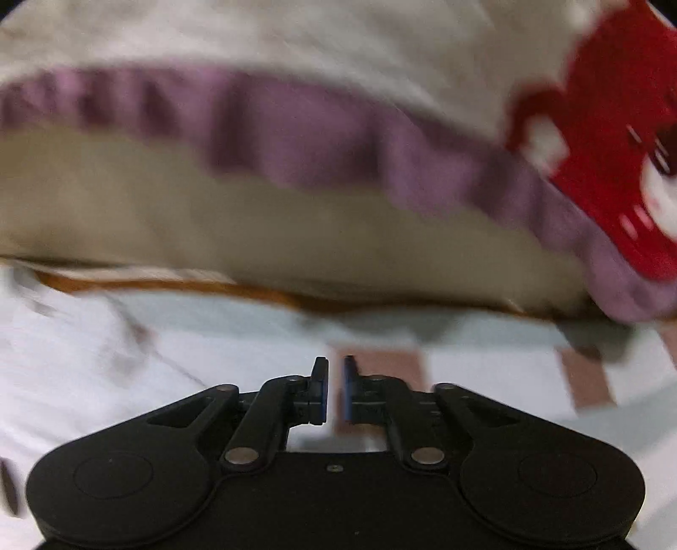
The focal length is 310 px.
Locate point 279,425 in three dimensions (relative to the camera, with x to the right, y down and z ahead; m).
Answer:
(-0.013, 0.032, 0.072)

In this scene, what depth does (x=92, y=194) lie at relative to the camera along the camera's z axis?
7.42 inches

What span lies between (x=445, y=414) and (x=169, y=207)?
214 millimetres

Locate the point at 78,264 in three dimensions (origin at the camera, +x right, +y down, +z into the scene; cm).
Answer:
(-27.2, -3.1, 25.6)

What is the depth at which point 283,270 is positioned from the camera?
246mm

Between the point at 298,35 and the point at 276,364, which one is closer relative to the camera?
the point at 298,35

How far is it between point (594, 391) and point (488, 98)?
27.6 cm

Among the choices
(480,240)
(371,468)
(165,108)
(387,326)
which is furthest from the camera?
(387,326)

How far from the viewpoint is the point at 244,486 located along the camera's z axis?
0.048m

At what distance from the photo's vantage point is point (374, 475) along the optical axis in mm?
53

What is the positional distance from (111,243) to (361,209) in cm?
22.0

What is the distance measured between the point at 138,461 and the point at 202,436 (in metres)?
0.017

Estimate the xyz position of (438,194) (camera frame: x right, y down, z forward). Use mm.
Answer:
(53, -51, 151)

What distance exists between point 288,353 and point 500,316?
192 mm

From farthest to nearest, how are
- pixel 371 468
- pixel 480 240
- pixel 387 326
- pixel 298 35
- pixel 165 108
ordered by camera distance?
pixel 387 326 > pixel 480 240 > pixel 165 108 > pixel 298 35 > pixel 371 468

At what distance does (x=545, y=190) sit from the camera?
15.4cm

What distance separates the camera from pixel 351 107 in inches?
4.30

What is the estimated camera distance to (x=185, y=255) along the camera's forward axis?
0.240 m

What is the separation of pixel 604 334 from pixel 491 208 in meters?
0.254

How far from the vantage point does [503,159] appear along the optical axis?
0.480 ft

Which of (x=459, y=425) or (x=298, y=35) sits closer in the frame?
(x=459, y=425)

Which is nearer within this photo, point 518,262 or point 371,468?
point 371,468

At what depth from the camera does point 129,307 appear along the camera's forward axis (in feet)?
0.775
